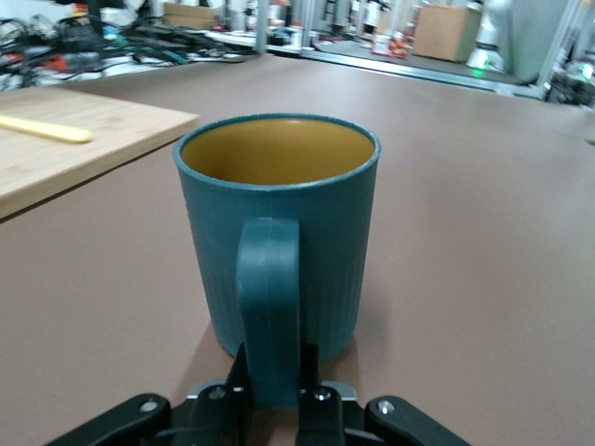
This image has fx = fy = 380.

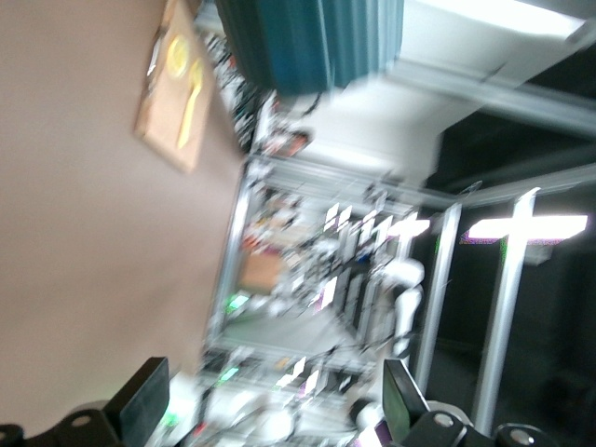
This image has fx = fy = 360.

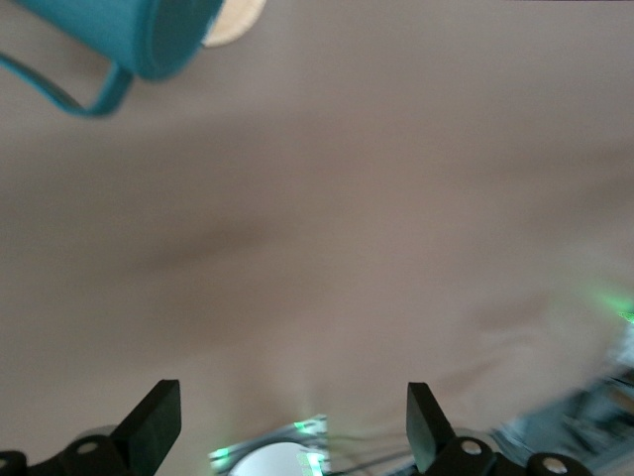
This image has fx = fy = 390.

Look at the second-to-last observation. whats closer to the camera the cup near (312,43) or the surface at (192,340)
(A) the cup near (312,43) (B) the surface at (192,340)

A

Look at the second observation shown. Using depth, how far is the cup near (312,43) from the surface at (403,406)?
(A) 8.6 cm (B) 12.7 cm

B

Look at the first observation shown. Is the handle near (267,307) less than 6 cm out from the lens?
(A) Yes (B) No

B

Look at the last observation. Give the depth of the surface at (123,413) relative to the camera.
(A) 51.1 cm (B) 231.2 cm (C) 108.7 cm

A

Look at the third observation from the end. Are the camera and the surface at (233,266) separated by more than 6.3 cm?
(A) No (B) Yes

B

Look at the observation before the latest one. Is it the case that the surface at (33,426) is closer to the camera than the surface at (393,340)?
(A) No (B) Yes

B

